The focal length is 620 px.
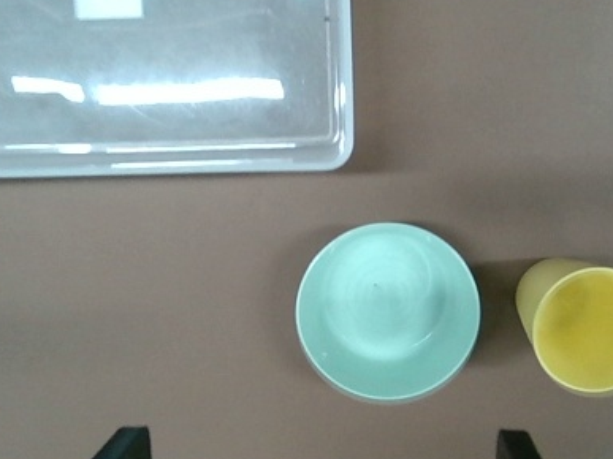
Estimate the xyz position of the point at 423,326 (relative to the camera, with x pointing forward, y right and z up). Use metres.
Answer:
(0.439, 0.085, -0.071)

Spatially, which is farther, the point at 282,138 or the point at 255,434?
the point at 255,434

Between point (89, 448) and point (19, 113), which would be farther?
point (89, 448)

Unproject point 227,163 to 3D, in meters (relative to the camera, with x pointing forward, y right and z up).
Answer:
(0.359, -0.045, 0.038)

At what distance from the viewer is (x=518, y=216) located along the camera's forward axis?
422 mm

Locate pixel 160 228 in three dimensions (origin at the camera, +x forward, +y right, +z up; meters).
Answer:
(0.445, -0.102, 0.000)

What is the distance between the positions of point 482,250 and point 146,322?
0.248 metres

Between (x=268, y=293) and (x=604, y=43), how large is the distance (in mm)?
290

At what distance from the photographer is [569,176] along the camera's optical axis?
0.415 metres

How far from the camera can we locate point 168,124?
0.434 meters

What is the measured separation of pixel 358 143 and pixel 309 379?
0.176 meters

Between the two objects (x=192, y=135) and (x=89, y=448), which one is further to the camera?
(x=89, y=448)

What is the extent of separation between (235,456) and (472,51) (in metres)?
0.342

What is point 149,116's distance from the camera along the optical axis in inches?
17.10

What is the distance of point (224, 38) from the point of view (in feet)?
1.384

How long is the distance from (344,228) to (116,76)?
0.188 m

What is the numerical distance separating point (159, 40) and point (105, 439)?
29.5 cm

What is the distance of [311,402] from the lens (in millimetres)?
456

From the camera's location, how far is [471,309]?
40.9 cm

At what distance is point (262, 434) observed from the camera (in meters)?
0.463

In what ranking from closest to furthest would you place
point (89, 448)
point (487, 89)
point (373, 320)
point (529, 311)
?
point (529, 311)
point (487, 89)
point (373, 320)
point (89, 448)

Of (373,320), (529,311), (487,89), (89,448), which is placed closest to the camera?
(529,311)

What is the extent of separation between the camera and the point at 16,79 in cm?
43.9
